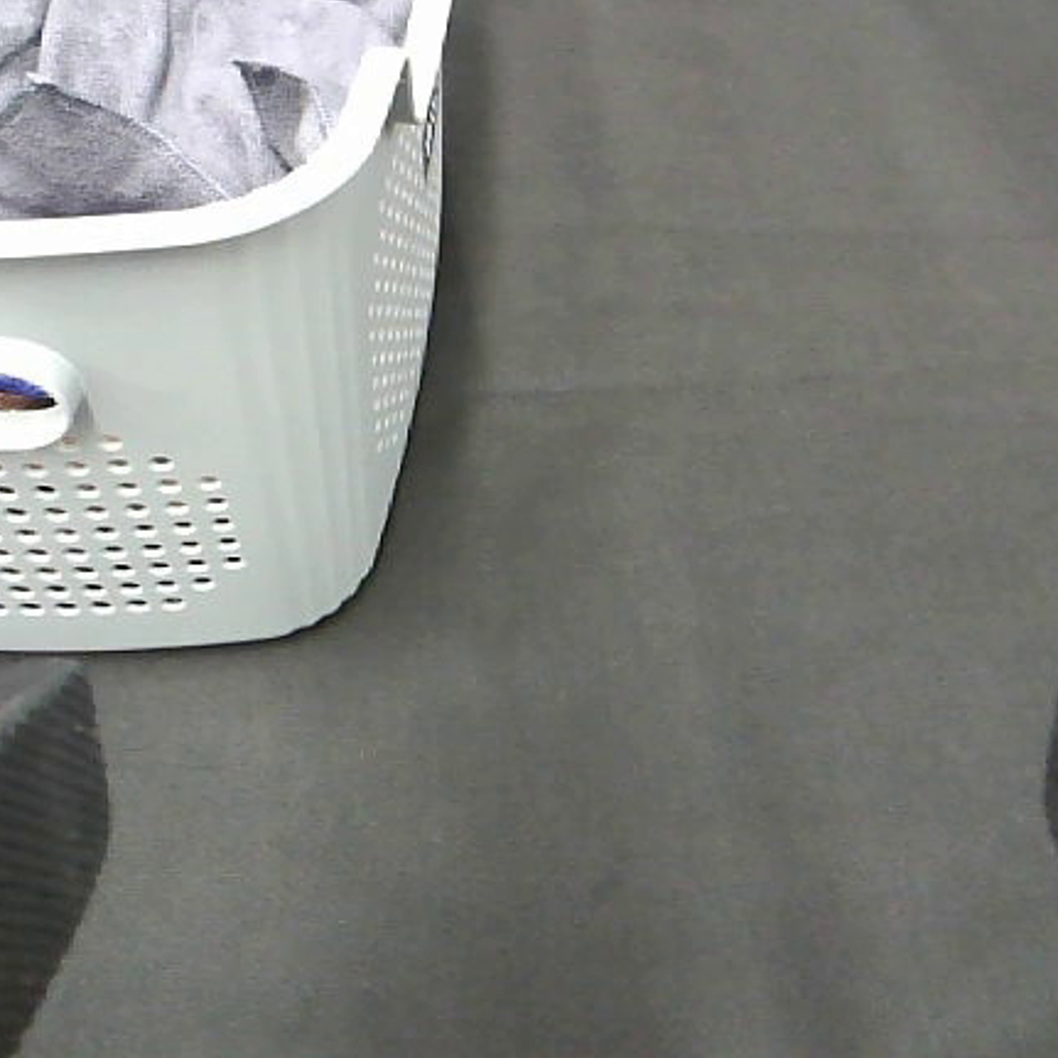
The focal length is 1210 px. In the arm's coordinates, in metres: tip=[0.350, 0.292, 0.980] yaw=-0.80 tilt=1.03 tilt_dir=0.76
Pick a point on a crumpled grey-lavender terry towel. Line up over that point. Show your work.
Crumpled grey-lavender terry towel: at (133, 55)
Going straight down, the gripper lands: below the picture
Offset right in the picture ≈ -0.166 m
Offset up in the picture ≈ 0.365 m
Picture right, in the arm's axes = (cos(yaw), sin(yaw)) = (cos(-0.80), sin(-0.80)) = (0.697, -0.717)
Picture up, in the arm's axes = (-sin(yaw), cos(yaw)) = (0.717, 0.697)
Move = offset right × picture right + offset up × picture up = -0.166 × (0.697, -0.717) + 0.365 × (0.717, 0.697) = (0.146, 0.373) m
Goal = tip + move = (0.350, 0.292) + (0.146, 0.373) = (0.496, 0.665) m
Length of the move = √(0.146² + 0.373²) = 0.401 m
Lined up before the move (within 0.02 m)? 0.401 ≥ 0.02, so no
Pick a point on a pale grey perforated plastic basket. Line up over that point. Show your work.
Pale grey perforated plastic basket: at (155, 470)
Going straight down, the gripper lands: below the picture
Offset right in the picture ≈ -0.100 m
Offset up in the picture ≈ 0.132 m
Picture right, in the arm's axes = (cos(yaw), sin(yaw)) = (cos(-0.80), sin(-0.80)) = (0.697, -0.717)
Picture up, in the arm's axes = (-sin(yaw), cos(yaw)) = (0.717, 0.697)
Move = offset right × picture right + offset up × picture up = -0.100 × (0.697, -0.717) + 0.132 × (0.717, 0.697) = (0.025, 0.164) m
Goal = tip + move = (0.350, 0.292) + (0.025, 0.164) = (0.375, 0.456) m
Length of the move = √(0.025² + 0.164²) = 0.166 m
Lined up before the move (within 0.02 m)? 0.166 ≥ 0.02, so no
